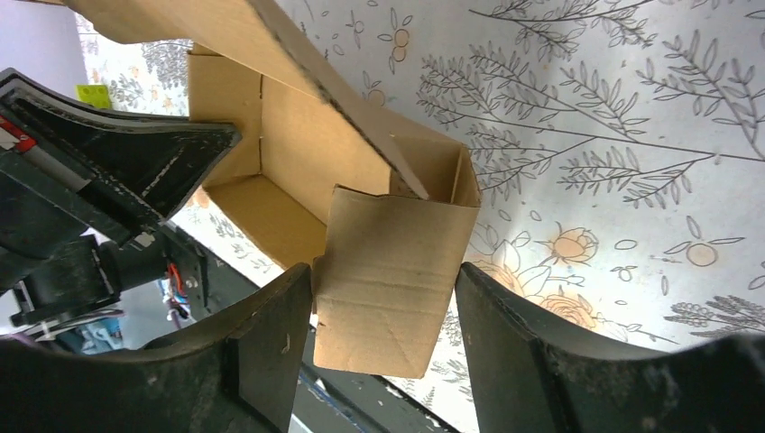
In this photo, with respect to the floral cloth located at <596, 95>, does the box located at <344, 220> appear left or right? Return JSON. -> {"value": "left"}
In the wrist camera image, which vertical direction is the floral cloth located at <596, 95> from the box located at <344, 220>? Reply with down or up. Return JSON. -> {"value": "up"}
